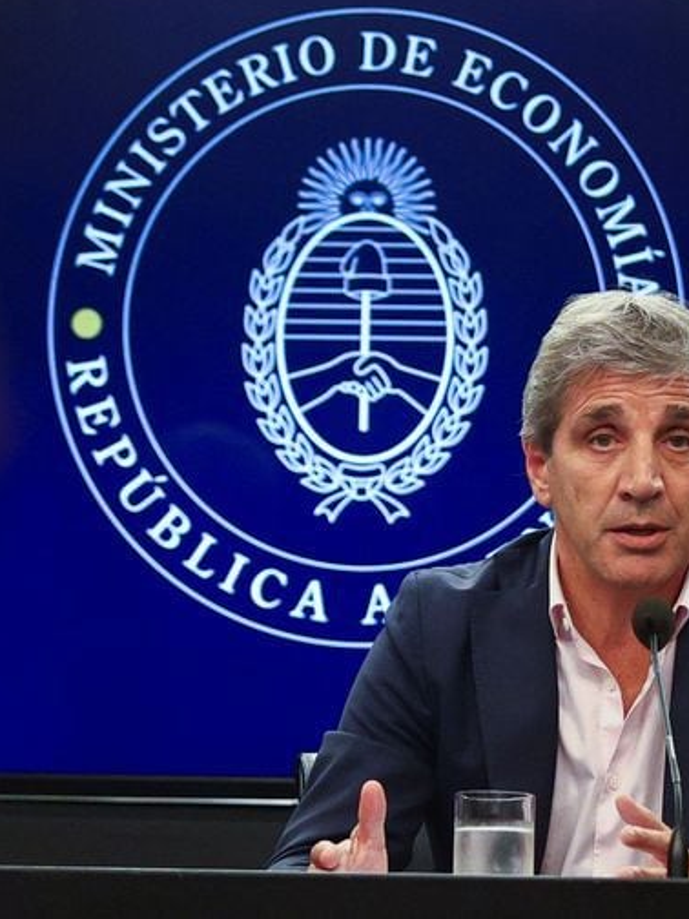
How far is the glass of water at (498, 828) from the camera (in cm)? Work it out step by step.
Edge pixels: (493, 790), (493, 876)
Actual size ≈ 9.0 cm
Size in the image = 876 - 790 = 86 px
Focal length ≈ 3700 px
Distance = focal length * actual size / size in the image = 3700 * 9.0 / 86 = 387.2 cm
